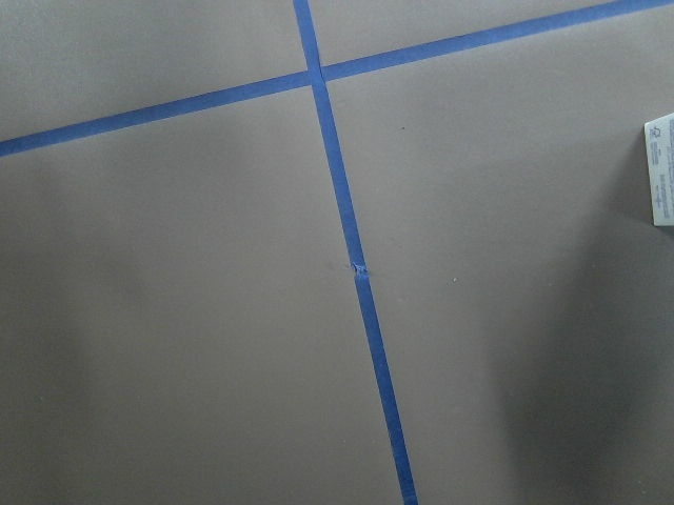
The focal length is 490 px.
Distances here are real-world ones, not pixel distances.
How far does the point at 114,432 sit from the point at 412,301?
0.754ft

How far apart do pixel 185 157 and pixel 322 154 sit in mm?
93

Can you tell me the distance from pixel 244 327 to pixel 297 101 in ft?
0.522

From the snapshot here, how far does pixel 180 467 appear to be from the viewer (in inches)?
13.67

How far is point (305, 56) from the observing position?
32.8 centimetres

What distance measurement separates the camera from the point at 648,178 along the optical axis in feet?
1.085

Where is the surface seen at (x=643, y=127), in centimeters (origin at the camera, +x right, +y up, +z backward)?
(20.6, 8.6, -32.8)

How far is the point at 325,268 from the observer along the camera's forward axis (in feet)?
1.106

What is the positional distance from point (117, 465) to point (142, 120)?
0.243 m

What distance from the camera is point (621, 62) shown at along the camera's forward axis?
12.83 inches

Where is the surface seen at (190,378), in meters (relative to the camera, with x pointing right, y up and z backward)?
(-0.103, -0.086, -0.343)

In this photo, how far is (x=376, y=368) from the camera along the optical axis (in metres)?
0.341

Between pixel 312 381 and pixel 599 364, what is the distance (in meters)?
0.200

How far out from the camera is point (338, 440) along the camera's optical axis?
0.345 meters

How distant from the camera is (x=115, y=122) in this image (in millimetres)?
333

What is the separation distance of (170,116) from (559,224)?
0.275 m

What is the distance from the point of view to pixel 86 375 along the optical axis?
0.344 meters

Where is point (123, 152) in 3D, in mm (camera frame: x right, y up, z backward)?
(-146, 71, -334)
